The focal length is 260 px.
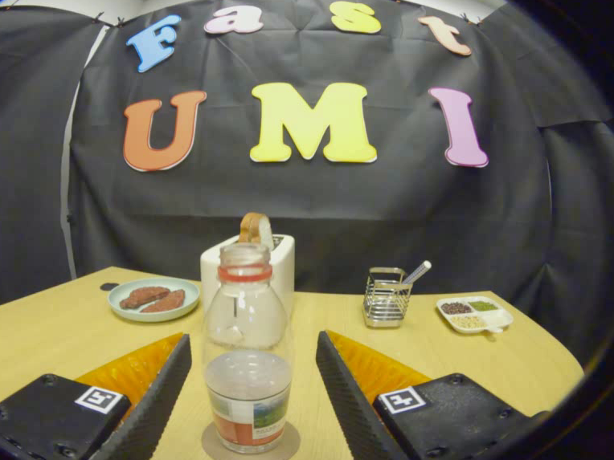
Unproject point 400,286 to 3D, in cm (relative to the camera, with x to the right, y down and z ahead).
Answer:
(15.7, 10.4, 40.6)

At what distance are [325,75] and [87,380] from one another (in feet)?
2.837

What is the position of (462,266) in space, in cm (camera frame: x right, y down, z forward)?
(45.3, 11.3, 65.4)

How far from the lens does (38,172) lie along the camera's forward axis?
1.897 feet

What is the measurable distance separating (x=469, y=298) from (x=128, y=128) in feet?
3.857

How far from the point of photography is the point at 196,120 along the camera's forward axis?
0.687 meters

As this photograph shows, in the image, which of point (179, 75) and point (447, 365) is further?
point (179, 75)

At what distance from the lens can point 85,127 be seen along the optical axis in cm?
69.7

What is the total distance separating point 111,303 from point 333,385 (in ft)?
1.515

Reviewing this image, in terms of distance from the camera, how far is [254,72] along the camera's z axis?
26.50 inches

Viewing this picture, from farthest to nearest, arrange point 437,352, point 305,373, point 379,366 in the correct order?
point 437,352, point 305,373, point 379,366

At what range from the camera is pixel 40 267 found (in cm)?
59.3

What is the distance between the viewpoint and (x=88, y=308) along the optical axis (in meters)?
0.369

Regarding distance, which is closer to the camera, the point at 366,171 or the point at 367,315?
the point at 367,315

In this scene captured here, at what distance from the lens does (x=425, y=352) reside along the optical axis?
0.342 metres

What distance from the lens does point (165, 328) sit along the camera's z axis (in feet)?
1.173

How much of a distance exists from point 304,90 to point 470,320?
76.6 centimetres

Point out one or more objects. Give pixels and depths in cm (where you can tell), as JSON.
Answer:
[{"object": "pale plate", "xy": [154, 299], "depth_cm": 45.5}, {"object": "wooden table", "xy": [37, 339]}, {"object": "round brown coaster", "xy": [286, 448]}, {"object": "wire holder", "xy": [386, 296]}, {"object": "white toaster", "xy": [281, 268], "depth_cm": 37.5}, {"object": "clear bottle", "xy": [247, 348]}]
